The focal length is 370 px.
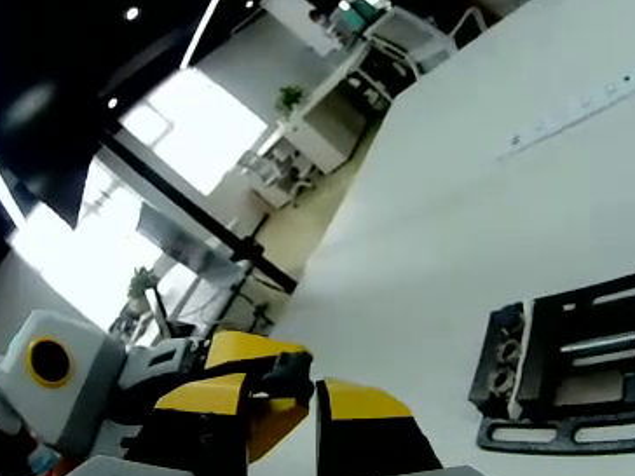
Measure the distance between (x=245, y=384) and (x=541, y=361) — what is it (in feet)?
0.71

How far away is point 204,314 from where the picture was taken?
773mm

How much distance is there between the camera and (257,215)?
5.14 meters

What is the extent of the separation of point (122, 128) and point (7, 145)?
4171 mm

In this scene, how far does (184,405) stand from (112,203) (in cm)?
465.5

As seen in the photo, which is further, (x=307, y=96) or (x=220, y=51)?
(x=220, y=51)

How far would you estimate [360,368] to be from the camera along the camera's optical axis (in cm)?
44.8

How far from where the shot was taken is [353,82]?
4433 mm

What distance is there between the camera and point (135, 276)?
2.87m

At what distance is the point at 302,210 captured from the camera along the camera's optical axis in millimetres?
4311

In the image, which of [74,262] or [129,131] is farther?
[129,131]

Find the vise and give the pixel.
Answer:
(578,360)

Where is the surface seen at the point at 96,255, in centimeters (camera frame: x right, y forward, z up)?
(-255.6, 378.0, -25.5)

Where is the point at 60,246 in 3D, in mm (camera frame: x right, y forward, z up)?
(-2958, 3551, -168)

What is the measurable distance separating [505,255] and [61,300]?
14.363 feet

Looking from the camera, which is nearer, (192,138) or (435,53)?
(435,53)

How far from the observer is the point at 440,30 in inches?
74.72

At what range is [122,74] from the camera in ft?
12.09
